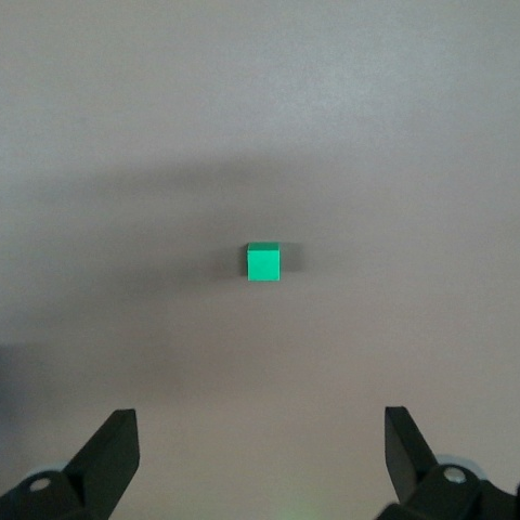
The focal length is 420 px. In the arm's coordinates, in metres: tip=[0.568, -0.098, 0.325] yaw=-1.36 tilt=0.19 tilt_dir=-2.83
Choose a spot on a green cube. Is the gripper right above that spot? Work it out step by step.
Green cube: at (263, 254)
Going straight down, the gripper lands at: (271, 226)
Offset right in the picture ≈ -0.008 m
Offset up in the picture ≈ -0.023 m
Picture right, in the arm's axes = (cos(yaw), sin(yaw)) = (cos(-1.36), sin(-1.36)) = (0.209, -0.978)
Picture up, in the arm's axes = (-sin(yaw), cos(yaw)) = (0.978, 0.209)
Move = offset right · picture right + offset up · picture up = -0.008 · (0.209, -0.978) + (-0.023) · (0.978, 0.209) = (-0.024, 0.003) m
New position = tip + move = (0.568, -0.098) + (-0.024, 0.003) = (0.544, -0.095) m
Length of the move = √((-0.024)² + 0.003²) = 0.024 m
Lined up (within 0.02 m)? 0.024 ≥ 0.02, so no
